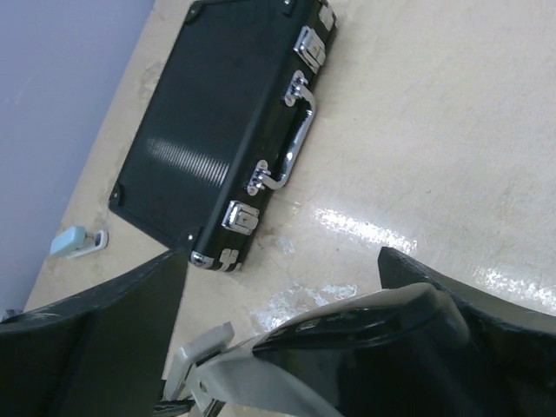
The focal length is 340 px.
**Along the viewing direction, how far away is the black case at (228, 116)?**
About 0.344 meters.

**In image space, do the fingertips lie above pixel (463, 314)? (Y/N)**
Y.

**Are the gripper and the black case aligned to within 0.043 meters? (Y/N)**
N.

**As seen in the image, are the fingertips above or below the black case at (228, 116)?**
Below.

